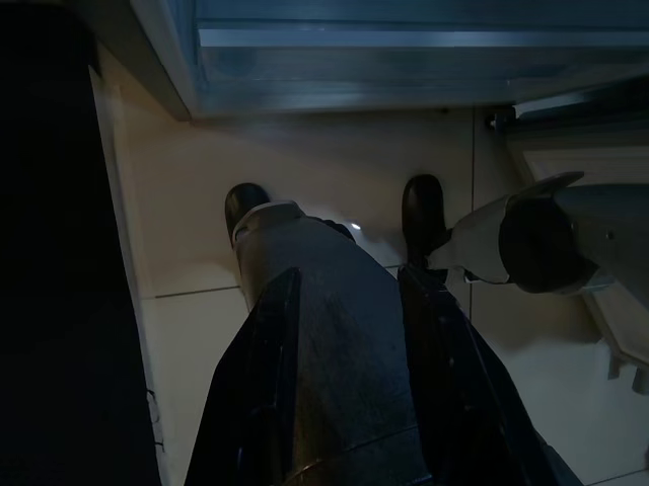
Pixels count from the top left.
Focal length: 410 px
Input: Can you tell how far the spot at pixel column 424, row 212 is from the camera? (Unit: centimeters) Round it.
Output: around 65 centimeters
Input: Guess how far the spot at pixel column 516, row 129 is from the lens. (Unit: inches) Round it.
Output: around 24 inches
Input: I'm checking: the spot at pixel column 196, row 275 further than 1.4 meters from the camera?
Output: no
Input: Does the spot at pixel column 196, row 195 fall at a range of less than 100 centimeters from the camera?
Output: yes
